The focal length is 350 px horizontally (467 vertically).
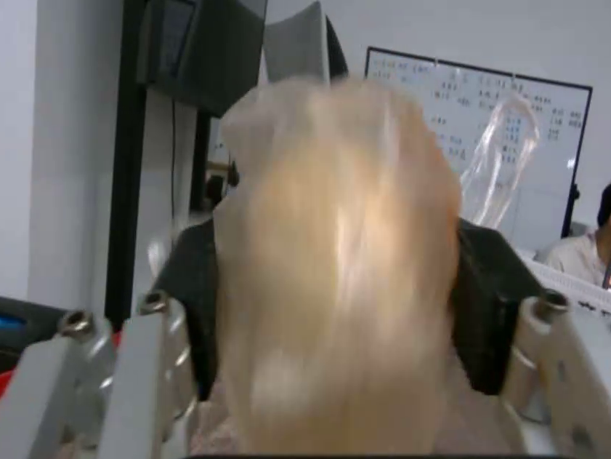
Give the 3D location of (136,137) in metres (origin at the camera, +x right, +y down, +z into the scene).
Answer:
(-0.338, -0.138, 0.713)

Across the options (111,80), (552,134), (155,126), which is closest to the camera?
(111,80)

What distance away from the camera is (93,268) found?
84.6cm

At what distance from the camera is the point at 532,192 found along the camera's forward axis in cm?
268.8

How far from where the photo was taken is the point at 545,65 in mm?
2554

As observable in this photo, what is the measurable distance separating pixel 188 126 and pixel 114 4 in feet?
1.53

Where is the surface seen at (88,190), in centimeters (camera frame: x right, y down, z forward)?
(-47.2, -6.4, 77.3)

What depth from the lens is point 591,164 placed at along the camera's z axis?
102.85 inches

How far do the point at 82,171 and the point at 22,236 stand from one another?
0.16 meters

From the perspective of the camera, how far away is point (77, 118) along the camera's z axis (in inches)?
27.69

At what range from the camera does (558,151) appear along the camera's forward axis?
2.62m

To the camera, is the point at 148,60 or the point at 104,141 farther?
the point at 104,141

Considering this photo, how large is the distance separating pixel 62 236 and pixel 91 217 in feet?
0.29

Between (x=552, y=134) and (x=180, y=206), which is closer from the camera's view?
(x=180, y=206)

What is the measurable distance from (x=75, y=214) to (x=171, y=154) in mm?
399

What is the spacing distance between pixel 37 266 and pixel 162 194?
1.493 ft

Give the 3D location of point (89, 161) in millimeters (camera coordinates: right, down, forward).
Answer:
(-461, -108, 759)

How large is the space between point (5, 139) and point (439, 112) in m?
2.48

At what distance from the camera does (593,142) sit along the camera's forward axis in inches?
101.94

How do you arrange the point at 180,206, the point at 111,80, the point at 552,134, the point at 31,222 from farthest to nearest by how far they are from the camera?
the point at 552,134
the point at 180,206
the point at 111,80
the point at 31,222

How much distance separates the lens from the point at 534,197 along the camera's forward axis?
8.844 ft

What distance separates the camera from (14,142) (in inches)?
23.82
